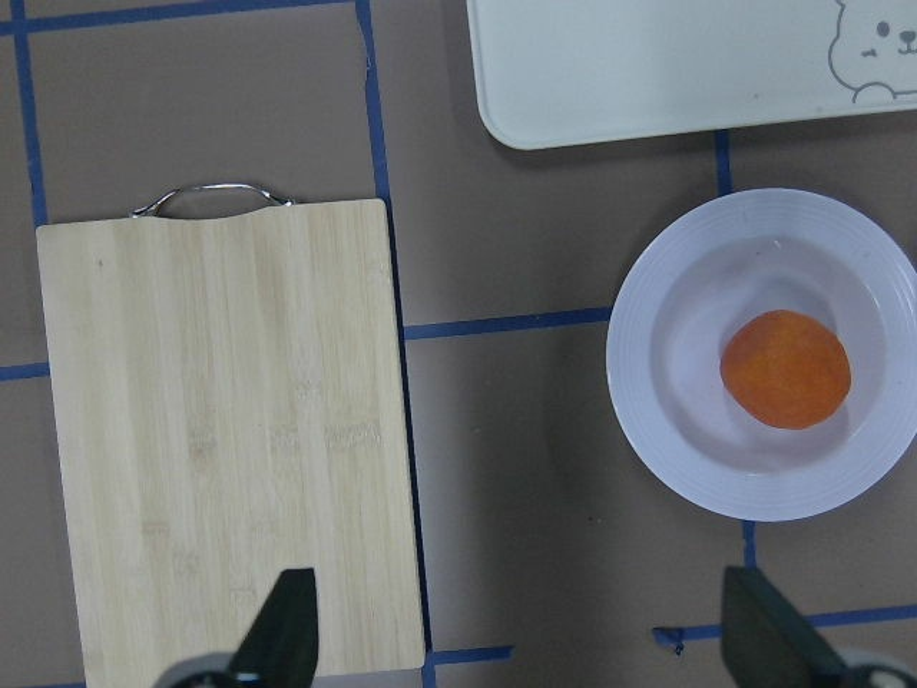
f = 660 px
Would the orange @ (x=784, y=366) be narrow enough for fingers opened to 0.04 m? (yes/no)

No

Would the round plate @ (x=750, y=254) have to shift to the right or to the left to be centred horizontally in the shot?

Left

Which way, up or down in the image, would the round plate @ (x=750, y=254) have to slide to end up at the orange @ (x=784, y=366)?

Down

